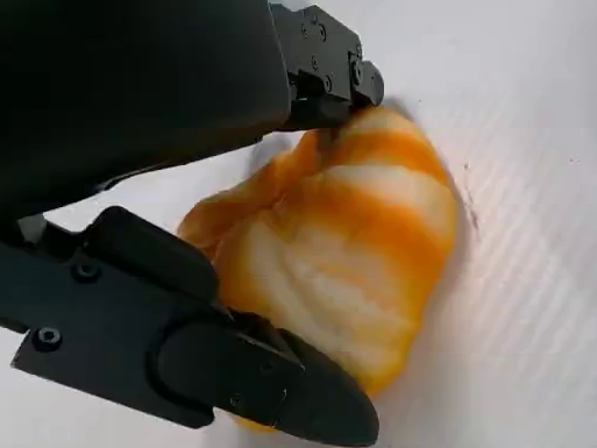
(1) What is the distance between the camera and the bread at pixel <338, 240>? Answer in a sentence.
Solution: It's about 12.3 cm away.
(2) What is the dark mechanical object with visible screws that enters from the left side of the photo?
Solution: It is a robotic gripper.
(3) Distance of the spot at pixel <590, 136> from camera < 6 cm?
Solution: no
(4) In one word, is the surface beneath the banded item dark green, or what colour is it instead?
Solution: White
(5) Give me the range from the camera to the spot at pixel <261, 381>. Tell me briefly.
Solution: Looks like 9.3 cm.
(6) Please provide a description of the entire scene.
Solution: A black robotic gripper extends from the left, with its jaws on either side of a rounded, bread-like item with orange and pale bands. The item rests on a white surface, part of which has a fine ridged texture.
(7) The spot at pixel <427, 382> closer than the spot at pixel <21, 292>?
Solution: no
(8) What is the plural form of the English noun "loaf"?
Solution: Loaves
